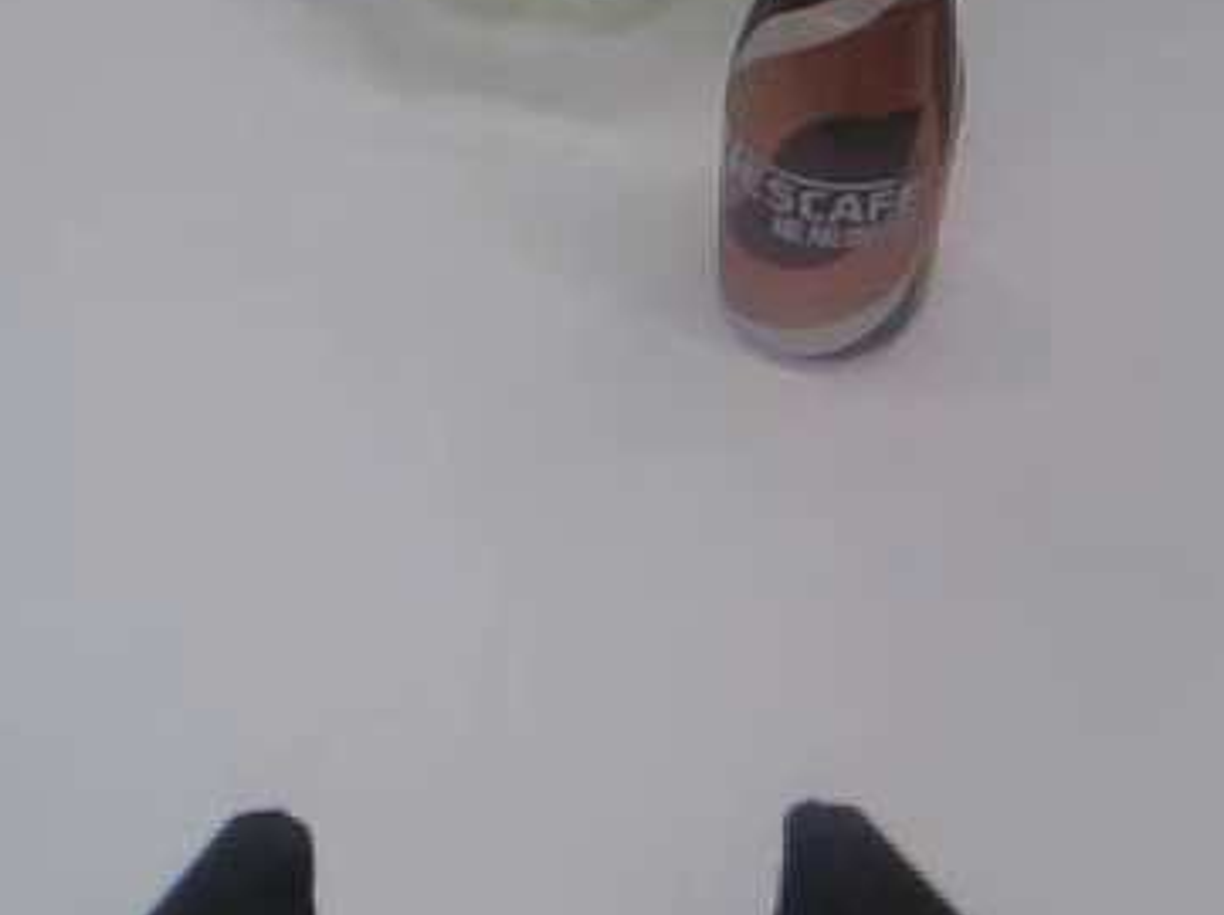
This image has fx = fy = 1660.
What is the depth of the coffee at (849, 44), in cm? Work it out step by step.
Real span ≈ 5.0 cm
Edges: (742, 39), (962, 51)
Span in pixels = √((962 − 742)² + (51 − 39)²) = 220 px
Depth = focal length × real span ÷ span in pixels = 1660 × 5.0 ÷ 220 = 37.7 cm
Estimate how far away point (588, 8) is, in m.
0.510
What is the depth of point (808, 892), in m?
0.105
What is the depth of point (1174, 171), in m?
0.486
